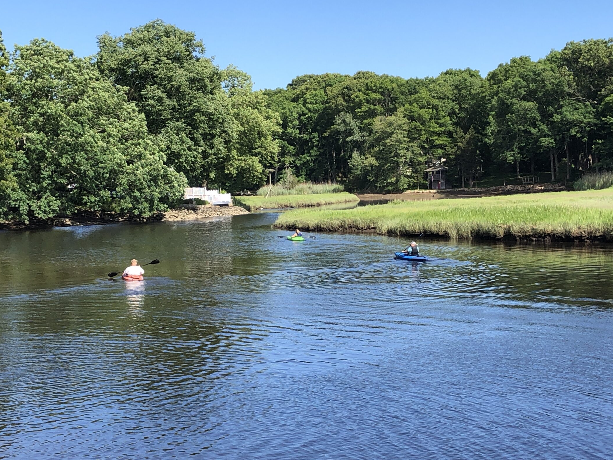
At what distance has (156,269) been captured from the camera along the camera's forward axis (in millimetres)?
33507

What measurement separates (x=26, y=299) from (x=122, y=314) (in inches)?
209

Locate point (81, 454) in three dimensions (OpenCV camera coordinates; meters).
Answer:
(-3.69, 3.69, 10.81)

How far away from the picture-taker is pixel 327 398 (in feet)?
44.4

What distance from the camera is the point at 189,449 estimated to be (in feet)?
36.1

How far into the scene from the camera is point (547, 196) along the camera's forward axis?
6790 cm

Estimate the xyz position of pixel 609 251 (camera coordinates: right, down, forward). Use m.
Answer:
(15.89, 1.16, 35.39)

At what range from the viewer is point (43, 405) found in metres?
13.2

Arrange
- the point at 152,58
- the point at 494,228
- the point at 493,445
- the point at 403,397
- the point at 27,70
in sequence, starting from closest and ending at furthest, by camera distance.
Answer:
the point at 493,445
the point at 403,397
the point at 494,228
the point at 27,70
the point at 152,58

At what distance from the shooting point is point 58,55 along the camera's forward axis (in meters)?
66.1

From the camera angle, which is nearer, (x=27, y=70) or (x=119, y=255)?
(x=119, y=255)

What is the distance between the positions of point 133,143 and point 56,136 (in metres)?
8.58

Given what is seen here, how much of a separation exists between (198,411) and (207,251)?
1173 inches

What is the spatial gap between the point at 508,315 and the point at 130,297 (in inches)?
549

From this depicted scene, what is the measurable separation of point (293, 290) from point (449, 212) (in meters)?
24.9

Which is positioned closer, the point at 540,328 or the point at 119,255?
the point at 540,328

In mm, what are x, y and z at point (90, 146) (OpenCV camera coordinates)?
(-20971, -8124, 64246)

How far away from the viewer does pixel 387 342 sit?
1808 centimetres

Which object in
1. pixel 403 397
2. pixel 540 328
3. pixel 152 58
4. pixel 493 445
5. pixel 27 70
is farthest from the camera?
pixel 152 58

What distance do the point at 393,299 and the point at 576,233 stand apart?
20.0m

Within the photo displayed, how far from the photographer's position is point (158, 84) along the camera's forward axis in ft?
258

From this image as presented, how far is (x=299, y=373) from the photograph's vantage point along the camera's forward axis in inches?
599

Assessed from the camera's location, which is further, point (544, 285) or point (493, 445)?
point (544, 285)
